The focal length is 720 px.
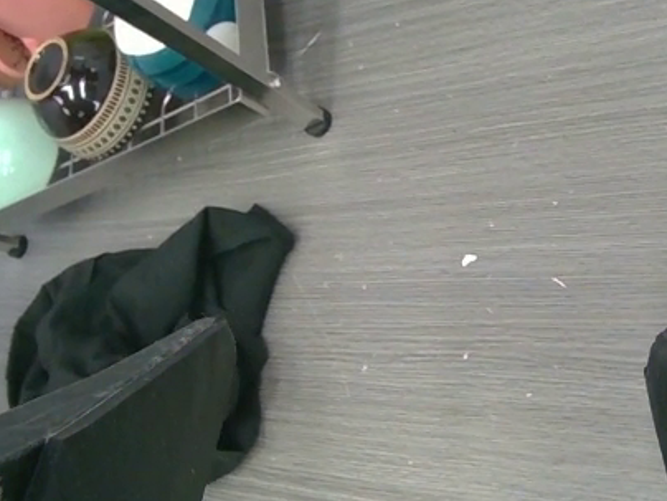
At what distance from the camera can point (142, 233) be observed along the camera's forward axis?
667mm

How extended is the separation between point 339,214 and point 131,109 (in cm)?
19.8

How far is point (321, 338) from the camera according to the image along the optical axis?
52.3 centimetres

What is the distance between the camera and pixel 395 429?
470mm

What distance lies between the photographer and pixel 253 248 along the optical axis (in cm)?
54.2

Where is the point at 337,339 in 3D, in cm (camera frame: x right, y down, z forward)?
(0.5, 6.3, 51.4)

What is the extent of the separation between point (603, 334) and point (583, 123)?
0.440ft

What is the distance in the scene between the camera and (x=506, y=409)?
42.6 cm

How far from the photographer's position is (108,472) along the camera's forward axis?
0.335 feet

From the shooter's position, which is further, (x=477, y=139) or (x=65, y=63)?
(x=65, y=63)

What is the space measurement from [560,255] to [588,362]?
0.223 ft

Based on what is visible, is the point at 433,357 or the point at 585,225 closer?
the point at 585,225

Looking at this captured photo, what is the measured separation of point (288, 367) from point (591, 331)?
229 mm

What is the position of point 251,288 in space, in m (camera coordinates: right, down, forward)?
(-0.058, 0.028, 0.549)

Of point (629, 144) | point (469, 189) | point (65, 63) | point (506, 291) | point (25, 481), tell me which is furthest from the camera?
point (65, 63)

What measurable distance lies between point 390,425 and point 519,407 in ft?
0.304

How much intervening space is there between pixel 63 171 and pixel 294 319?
276mm

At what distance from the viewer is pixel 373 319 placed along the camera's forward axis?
0.498 metres

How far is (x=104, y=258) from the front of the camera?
1.983 feet

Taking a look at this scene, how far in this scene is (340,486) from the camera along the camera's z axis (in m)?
0.487

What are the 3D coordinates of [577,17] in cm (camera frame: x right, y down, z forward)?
(16.0, -15.4, 45.1)

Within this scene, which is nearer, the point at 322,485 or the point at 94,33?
the point at 322,485

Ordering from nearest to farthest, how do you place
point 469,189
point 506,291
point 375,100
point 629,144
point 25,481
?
point 25,481 < point 629,144 < point 506,291 < point 469,189 < point 375,100
